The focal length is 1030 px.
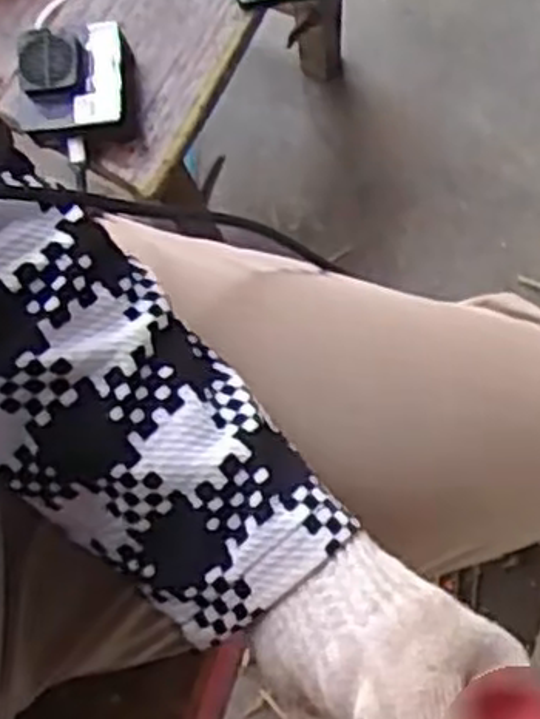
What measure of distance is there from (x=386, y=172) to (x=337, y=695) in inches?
31.93

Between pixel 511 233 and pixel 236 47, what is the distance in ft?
1.367

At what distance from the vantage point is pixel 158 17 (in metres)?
0.765

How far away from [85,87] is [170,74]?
6.9 centimetres

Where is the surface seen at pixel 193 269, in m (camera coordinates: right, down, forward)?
(-0.033, -0.040, 0.452)

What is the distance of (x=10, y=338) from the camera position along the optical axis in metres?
0.358

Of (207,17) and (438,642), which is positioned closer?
(438,642)

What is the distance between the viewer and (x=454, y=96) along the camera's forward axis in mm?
1076

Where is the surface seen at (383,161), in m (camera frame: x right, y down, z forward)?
(0.120, -0.210, 1.073)

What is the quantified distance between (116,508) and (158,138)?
42.8cm

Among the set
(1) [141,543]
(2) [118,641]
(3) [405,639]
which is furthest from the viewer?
(2) [118,641]

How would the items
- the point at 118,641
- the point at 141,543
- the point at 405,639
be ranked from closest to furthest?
1. the point at 405,639
2. the point at 141,543
3. the point at 118,641

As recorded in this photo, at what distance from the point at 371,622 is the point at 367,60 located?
846 mm

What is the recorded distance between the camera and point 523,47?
1108 millimetres

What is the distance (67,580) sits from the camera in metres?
0.453

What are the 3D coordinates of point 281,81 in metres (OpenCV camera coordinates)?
(0.012, -0.298, 1.090)

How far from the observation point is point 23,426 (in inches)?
14.35

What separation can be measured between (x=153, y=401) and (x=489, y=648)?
0.141 metres

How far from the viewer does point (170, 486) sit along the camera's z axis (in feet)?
1.160

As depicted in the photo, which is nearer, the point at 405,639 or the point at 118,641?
the point at 405,639

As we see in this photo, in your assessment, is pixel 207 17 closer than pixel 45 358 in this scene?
No

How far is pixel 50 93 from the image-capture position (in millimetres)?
711

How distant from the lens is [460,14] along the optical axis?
1.081 m
